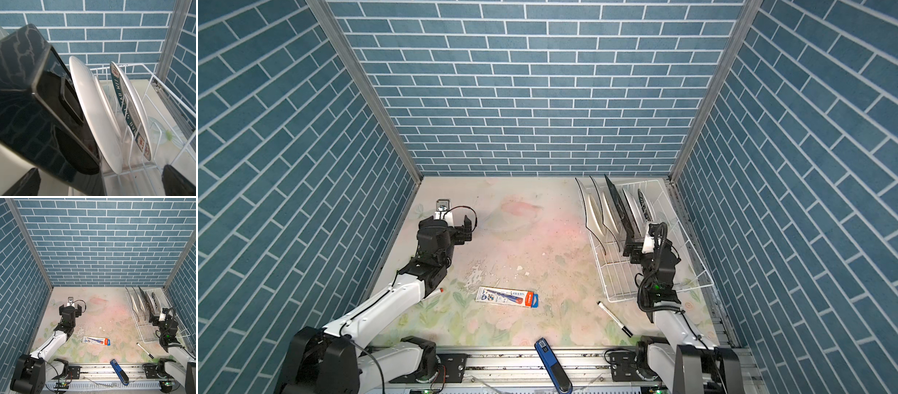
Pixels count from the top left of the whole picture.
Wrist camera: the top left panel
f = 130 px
### Depth to the plain white round plate at (95, 114), please.
0.151 m

### Depth to pixel (21, 175), please.
0.125 m

### Depth to pixel (86, 43), please.
0.470 m

### Depth to pixel (131, 97), please.
0.170 m

